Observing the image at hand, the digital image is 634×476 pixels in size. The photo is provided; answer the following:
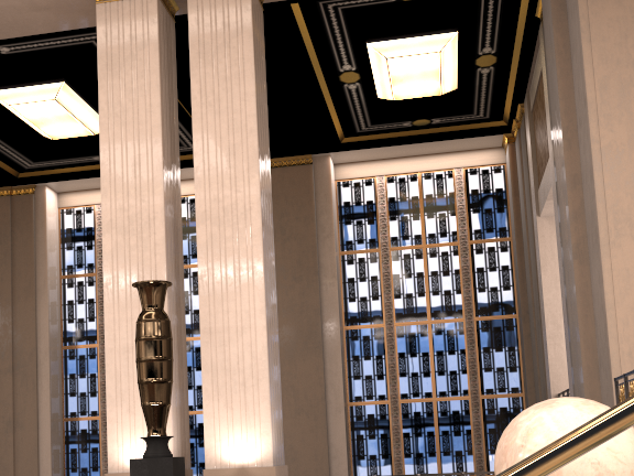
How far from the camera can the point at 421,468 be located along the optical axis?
645 inches

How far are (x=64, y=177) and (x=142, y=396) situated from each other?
392 inches

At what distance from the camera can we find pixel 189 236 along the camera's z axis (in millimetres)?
17831

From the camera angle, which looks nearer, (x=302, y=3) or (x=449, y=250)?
(x=302, y=3)

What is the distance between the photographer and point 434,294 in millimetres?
16992

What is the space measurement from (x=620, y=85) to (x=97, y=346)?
1141 cm

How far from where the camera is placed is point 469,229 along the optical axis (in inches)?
676

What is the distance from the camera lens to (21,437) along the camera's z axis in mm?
16830

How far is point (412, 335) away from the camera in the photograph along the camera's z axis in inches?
665

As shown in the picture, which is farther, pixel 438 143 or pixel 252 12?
pixel 438 143

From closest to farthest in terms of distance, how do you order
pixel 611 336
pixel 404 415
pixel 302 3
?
pixel 611 336
pixel 302 3
pixel 404 415

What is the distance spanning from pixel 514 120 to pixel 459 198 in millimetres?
1856

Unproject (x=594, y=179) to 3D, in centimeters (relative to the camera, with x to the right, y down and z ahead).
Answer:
(247, -51, 893)

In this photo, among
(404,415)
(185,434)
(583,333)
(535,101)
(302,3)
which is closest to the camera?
(583,333)

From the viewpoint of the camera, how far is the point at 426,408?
16.6m

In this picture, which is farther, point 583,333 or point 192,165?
point 192,165

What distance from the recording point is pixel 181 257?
1068 centimetres

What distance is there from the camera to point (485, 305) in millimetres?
16839

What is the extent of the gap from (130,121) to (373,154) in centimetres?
751

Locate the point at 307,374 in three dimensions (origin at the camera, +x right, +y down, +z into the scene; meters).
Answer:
(-0.16, 2.31, 16.34)

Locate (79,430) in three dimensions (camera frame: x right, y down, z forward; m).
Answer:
(-4.36, 3.52, 17.34)

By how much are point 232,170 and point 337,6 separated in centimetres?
298

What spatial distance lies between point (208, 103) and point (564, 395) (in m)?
6.39
